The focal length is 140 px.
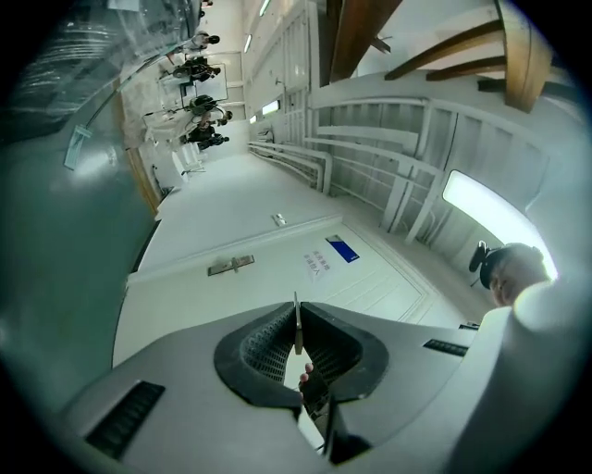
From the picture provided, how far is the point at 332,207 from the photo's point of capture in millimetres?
1514

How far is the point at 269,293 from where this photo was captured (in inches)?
29.98

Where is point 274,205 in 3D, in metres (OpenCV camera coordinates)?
(-0.232, -0.351, 1.579)

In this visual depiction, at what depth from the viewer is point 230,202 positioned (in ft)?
5.505

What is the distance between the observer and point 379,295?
2.379 feet

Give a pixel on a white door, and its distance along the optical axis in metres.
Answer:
[370,279], 0.817 metres

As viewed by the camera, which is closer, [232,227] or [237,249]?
[237,249]

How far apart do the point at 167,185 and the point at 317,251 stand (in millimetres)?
3024

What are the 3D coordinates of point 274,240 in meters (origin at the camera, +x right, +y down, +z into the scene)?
(-0.162, 0.038, 1.113)

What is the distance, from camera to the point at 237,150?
5.082 m

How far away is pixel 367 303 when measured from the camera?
2.286 feet

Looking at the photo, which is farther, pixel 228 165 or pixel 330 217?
pixel 228 165

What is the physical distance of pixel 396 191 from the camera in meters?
0.981

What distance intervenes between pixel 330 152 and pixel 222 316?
2.274 m

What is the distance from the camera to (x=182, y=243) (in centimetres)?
108.7

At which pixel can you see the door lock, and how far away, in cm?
(232,266), 90.7 cm

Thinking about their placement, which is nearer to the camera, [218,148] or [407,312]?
[407,312]

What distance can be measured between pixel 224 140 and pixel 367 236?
6.018 metres

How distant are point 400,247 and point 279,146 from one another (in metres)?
2.775
